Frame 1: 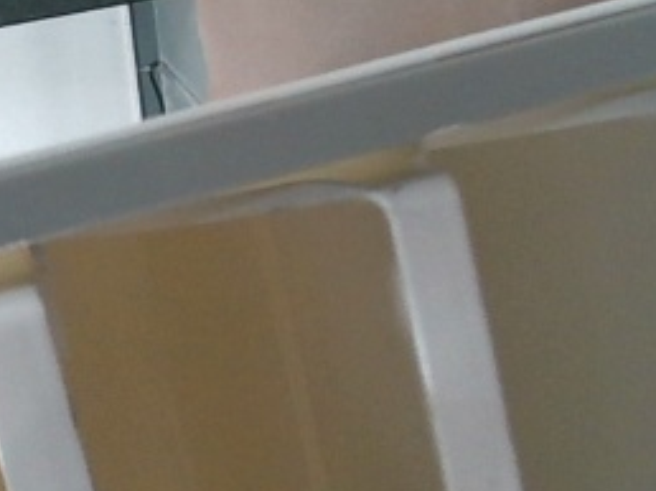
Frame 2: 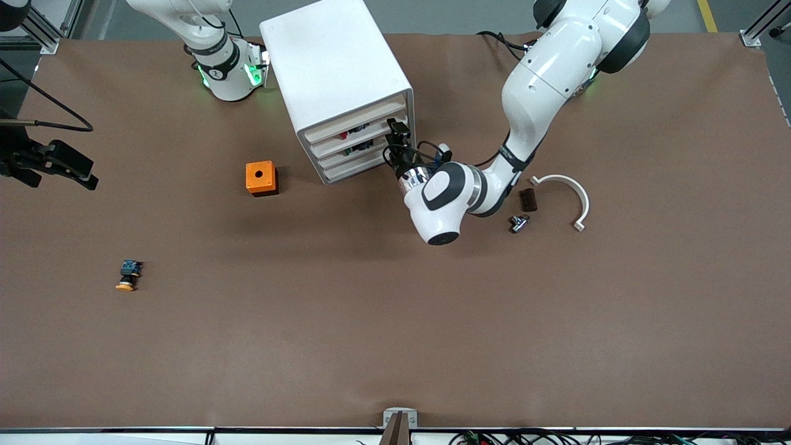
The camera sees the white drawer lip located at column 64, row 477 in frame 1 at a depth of 136 mm.
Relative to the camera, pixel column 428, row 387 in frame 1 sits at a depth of 164 mm.
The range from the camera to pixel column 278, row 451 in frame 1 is 205 mm.
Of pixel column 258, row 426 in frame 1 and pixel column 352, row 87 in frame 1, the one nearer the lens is pixel column 352, row 87 in frame 1.
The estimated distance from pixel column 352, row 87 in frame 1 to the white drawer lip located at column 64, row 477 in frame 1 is 69 mm.
